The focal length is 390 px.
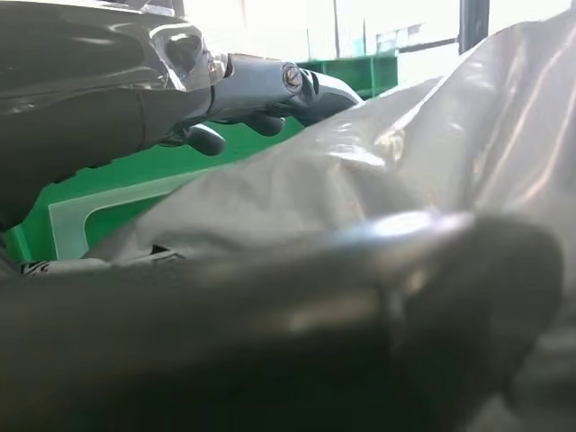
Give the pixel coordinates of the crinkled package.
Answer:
[430, 162]

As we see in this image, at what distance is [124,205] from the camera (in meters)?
0.23

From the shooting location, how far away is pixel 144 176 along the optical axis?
240 millimetres

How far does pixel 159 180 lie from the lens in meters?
0.24

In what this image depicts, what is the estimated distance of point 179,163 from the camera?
249mm

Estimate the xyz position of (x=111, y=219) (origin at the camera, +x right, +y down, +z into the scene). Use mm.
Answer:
(-108, 2, 232)

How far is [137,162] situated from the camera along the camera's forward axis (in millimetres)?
237

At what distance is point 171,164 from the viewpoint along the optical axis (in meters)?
0.25

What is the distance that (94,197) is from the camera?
22.5 cm

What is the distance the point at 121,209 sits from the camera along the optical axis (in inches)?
9.23
